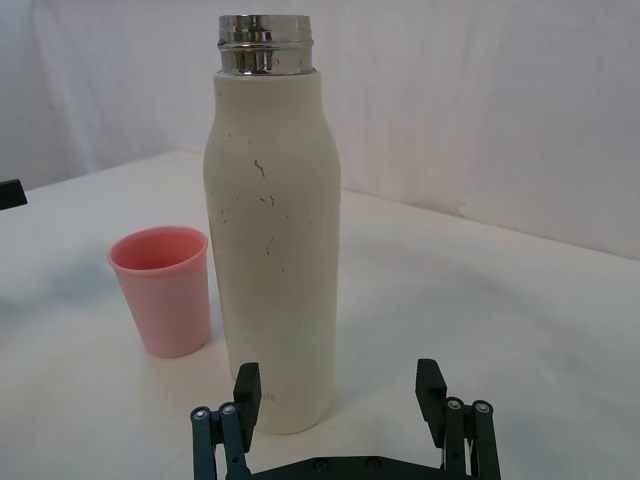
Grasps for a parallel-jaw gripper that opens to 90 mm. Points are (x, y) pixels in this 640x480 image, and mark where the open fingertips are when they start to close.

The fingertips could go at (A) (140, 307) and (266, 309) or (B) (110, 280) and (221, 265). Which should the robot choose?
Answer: B

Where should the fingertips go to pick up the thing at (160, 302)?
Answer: [[101, 293], [225, 266]]

